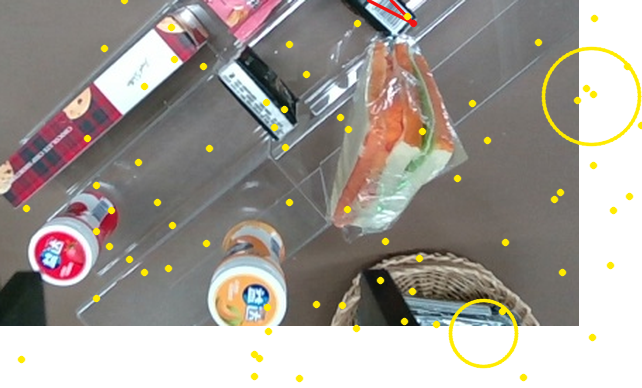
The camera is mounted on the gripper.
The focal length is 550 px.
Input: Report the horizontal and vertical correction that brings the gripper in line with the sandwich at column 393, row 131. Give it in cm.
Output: Just 10.3 centimeters right and 0.3 centimeters up.
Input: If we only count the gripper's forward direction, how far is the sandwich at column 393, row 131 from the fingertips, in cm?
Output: 18.2 centimeters.
